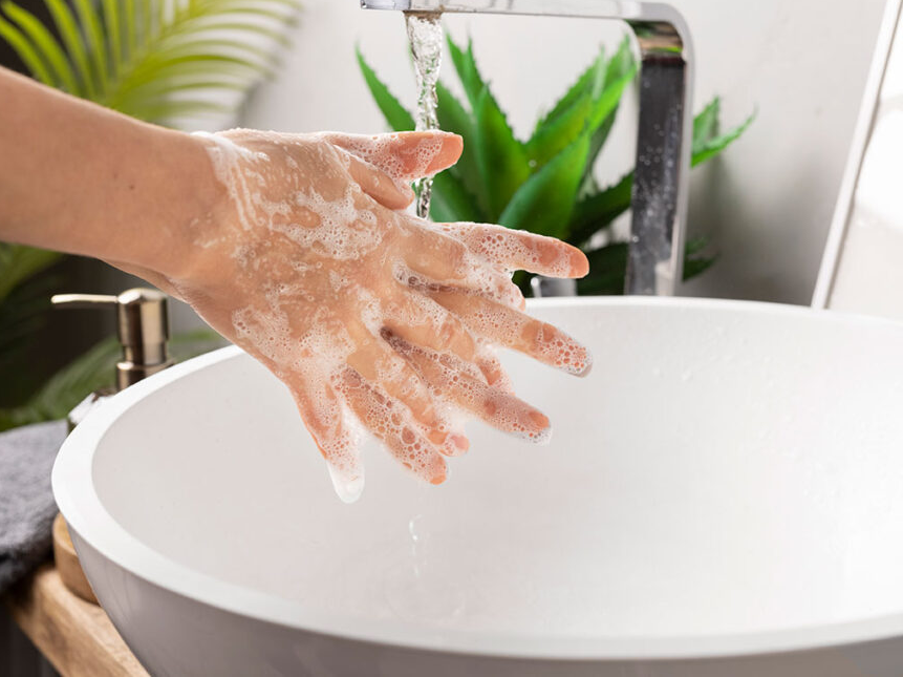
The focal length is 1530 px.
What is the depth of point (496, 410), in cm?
70.1
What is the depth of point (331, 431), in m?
0.698
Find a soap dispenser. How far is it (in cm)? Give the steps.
Pixel: (128, 371)
Endpoints: (65, 586), (138, 289)
Apparent size = sqrt((138 - 65)^2 + (586 - 289)^2) = 306 px
Actual size ≈ 17.0 cm
Distance = focal length * actual size / apparent size = 1530 * 17.0 / 306 = 85.0 cm
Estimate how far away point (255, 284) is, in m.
0.655
